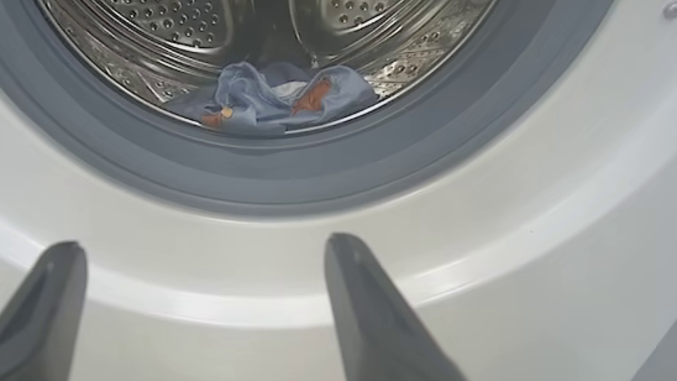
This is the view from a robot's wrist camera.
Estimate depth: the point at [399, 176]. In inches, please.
about 14.1 inches
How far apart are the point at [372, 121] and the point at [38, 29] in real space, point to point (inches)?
about 7.7 inches
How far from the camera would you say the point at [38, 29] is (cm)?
about 28.7 centimetres
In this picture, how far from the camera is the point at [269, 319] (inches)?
about 15.6 inches
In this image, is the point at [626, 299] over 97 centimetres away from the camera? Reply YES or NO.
NO
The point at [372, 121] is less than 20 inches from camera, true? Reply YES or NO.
YES
